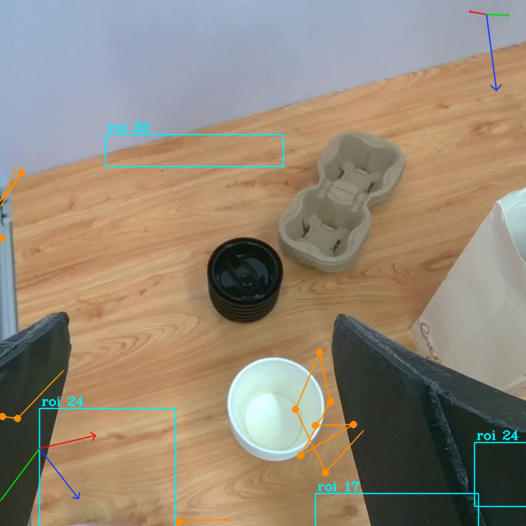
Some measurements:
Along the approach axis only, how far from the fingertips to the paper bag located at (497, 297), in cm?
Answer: 15.0 cm
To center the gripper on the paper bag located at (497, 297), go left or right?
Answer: Right
